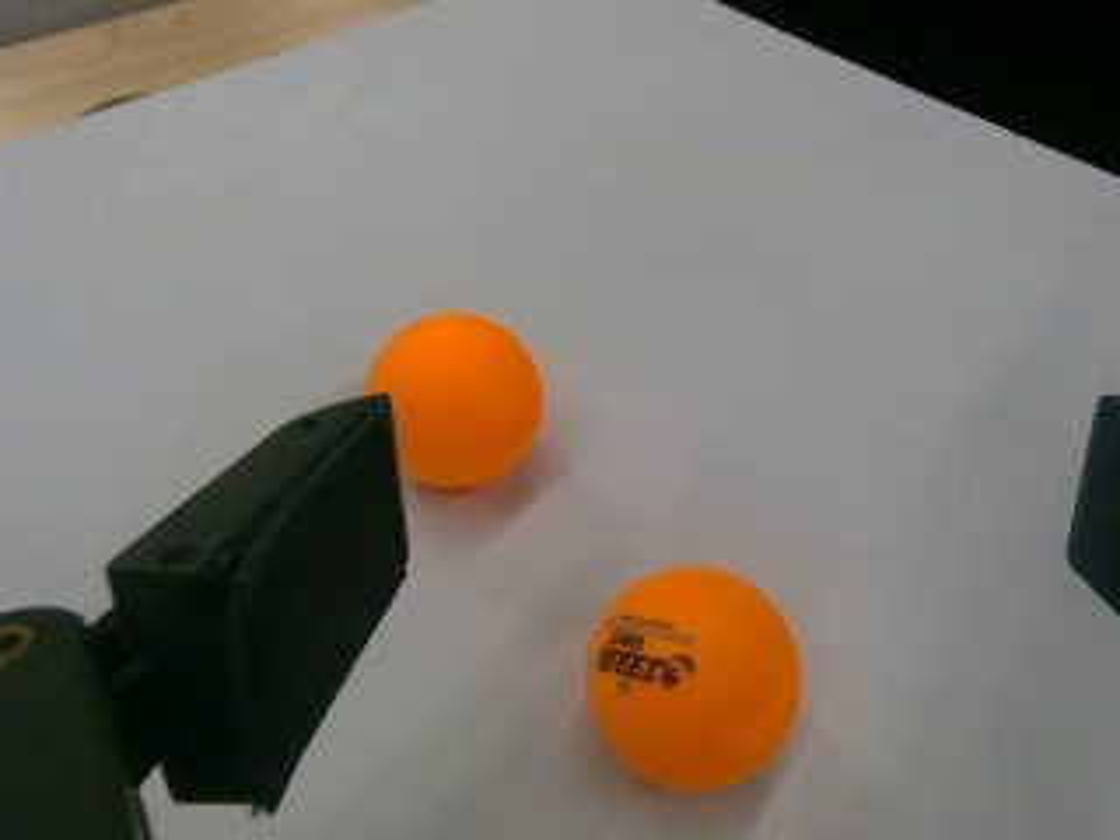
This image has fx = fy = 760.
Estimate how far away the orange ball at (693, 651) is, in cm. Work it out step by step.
Actual size ~ 3.8 cm
Edge pixels: (693, 568), (693, 789)
Size in pixels = 789 - 568 = 221 px
Depth = focal length * actual size / size in pixels = 760 * 3.8 / 221 = 13.1 cm
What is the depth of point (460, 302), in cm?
22.6
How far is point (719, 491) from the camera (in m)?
0.20
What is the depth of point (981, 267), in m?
0.27
